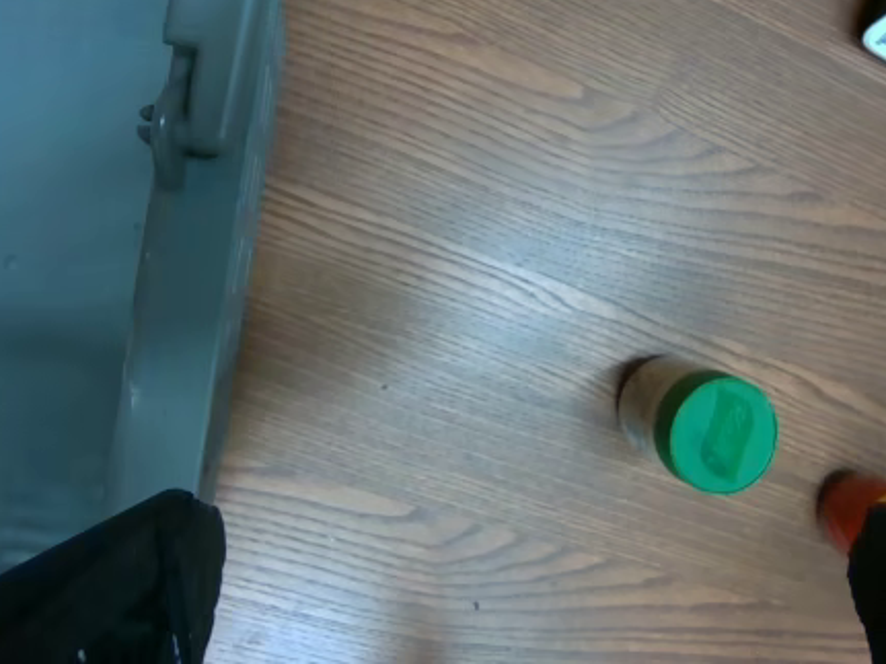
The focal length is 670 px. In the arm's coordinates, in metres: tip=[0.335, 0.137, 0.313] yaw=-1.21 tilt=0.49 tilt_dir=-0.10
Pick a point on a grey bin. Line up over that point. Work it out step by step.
Grey bin: at (64, 231)
Where the gripper would land: (408, 336)
Gap right in the picture: about -0.185 m
Gap up in the picture: about 0.060 m
Picture right, in the arm's axes = (cos(yaw), sin(yaw)) = (cos(-1.21), sin(-1.21)) = (0.353, -0.936)
Picture up, in the arm's axes = (-sin(yaw), cos(yaw)) = (0.936, 0.353)
Move = gap right * picture right + gap up * picture up = -0.185 * (0.353, -0.936) + 0.060 * (0.936, 0.353) = (-0.009, 0.194) m
New position = tip + move = (0.335, 0.137) + (-0.009, 0.194) = (0.326, 0.331) m
Distance to move = sqrt((-0.009)^2 + 0.194^2) = 0.194 m
Lined up before moving (within 0.02 m)? 0.194 >= 0.02, so no
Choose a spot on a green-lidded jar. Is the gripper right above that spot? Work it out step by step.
Green-lidded jar: at (699, 424)
Where the gripper would land: (408, 336)
Gap right in the picture: about 0.151 m
Gap up in the picture: about -0.042 m
Picture right, in the arm's axes = (cos(yaw), sin(yaw)) = (cos(-1.21), sin(-1.21)) = (0.353, -0.936)
Picture up, in the arm's axes = (-sin(yaw), cos(yaw)) = (0.936, 0.353)
Move = gap right * picture right + gap up * picture up = 0.151 * (0.353, -0.936) + (-0.042) * (0.936, 0.353) = (0.014, -0.156) m
New position = tip + move = (0.335, 0.137) + (0.014, -0.156) = (0.349, -0.019) m
Distance to move = sqrt(0.014^2 + (-0.156)^2) = 0.157 m
Lined up (within 0.02 m)? 0.157 >= 0.02, so no
